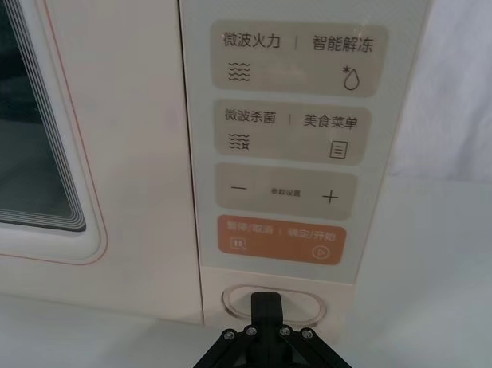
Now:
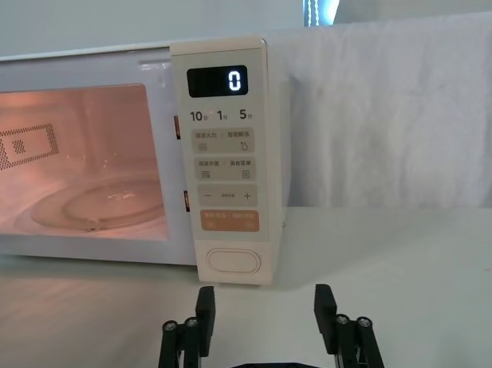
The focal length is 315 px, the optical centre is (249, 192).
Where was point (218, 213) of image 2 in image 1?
[258, 224]
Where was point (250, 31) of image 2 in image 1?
out of view
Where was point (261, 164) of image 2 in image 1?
[382, 129]
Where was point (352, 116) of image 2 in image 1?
[426, 47]
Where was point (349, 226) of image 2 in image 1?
[415, 213]
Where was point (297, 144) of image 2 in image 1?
hidden
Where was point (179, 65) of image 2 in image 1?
out of view
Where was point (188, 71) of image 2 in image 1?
out of view
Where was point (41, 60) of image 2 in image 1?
out of view
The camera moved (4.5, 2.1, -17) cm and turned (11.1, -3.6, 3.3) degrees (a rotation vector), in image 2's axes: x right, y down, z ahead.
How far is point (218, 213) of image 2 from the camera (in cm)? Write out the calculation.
In image 1: (258, 224)
Lens distortion: small
Corrected for the turn = (258, 224) rotated by (-11.1, 3.6, -3.3) degrees = (282, 287)
Disparity in y = 287 - 213 = 74 px
Pixels from centre = 287 - 192 = 95 px
Depth = (focal length * move down - pixels from centre * move ahead) / disparity = (315 * 2.1 - 95 * (-17)) / 74 = (661.5 - (-1615)) / 74 = 2276.5 / 74 = 30.8 cm
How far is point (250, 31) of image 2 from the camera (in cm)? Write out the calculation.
In image 1: out of view, so can't triangulate
Depth by eye ~ 74.9 cm
